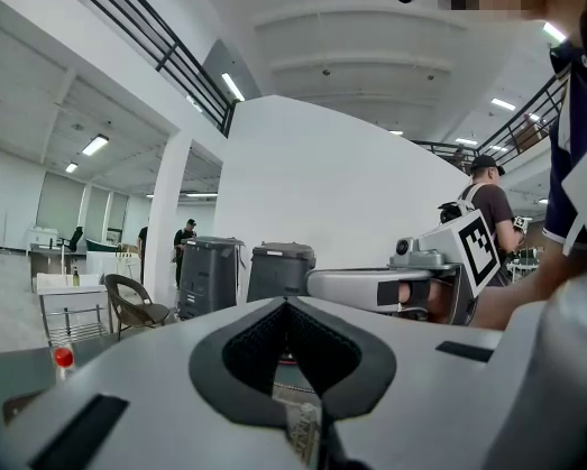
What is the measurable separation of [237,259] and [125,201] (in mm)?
5960

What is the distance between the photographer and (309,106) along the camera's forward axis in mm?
2264

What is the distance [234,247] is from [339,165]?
1682 mm

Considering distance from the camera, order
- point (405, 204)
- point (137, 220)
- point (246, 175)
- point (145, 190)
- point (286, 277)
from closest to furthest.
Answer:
point (286, 277), point (405, 204), point (246, 175), point (145, 190), point (137, 220)

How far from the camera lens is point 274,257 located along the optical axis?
4.613 ft

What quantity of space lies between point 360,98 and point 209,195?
583.7 cm

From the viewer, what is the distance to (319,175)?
85.49 inches

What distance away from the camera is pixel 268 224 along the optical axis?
227.1 cm

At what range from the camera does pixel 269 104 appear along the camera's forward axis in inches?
95.22

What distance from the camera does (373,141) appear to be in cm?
204.0

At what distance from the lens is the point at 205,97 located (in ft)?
6.373

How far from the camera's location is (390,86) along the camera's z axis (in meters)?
3.800

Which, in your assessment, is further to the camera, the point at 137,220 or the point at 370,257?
the point at 137,220

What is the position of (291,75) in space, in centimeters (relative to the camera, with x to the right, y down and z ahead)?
(0.7, -471.5, 380.6)

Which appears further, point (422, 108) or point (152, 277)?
point (422, 108)

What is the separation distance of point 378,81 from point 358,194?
15.557 ft

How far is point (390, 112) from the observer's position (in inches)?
194.72

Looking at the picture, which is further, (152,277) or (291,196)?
(291,196)

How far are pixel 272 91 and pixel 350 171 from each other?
163.39 inches

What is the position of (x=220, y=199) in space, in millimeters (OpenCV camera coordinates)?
(-1133, -548, 2458)

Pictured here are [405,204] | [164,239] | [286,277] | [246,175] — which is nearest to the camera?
[286,277]

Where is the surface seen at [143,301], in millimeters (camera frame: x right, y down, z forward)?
(-1328, 635, 1174)

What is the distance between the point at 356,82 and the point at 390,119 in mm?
2333
